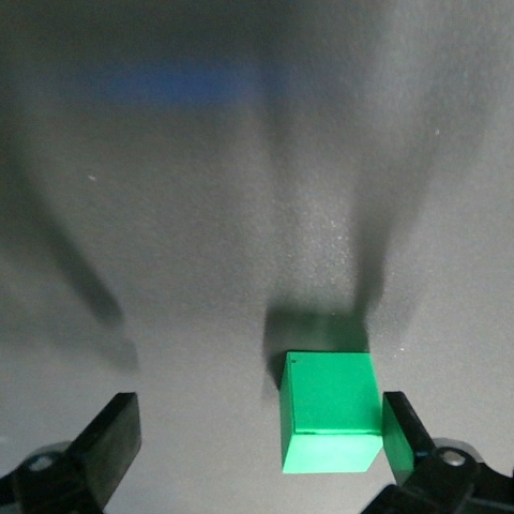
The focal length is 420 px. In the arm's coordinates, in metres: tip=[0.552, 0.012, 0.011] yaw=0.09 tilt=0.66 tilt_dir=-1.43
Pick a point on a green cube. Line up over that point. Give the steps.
Green cube: pixel (331, 411)
Spot straight below the gripper: (262, 378)
Offset right in the picture ≈ 0.026 m
Offset up in the picture ≈ 0.017 m (measured parallel to the ground, though from here the point appears below the landing spot)
Picture right, in the arm's axes = (cos(yaw), sin(yaw)) = (cos(0.09), sin(0.09)) = (0.996, 0.090)
Picture up, in the arm's axes = (-sin(yaw), cos(yaw)) = (-0.090, 0.996)
Move = offset right · picture right + offset up · picture up = 0.026 · (0.996, 0.090) + 0.017 · (-0.090, 0.996) = (0.024, 0.019) m
Goal = tip + move = (0.552, 0.012) + (0.024, 0.019) = (0.576, 0.031) m
Distance to move = √(0.024² + 0.019²) = 0.031 m
Already lined up (within 0.02 m)? 0.031 ≥ 0.02, so no
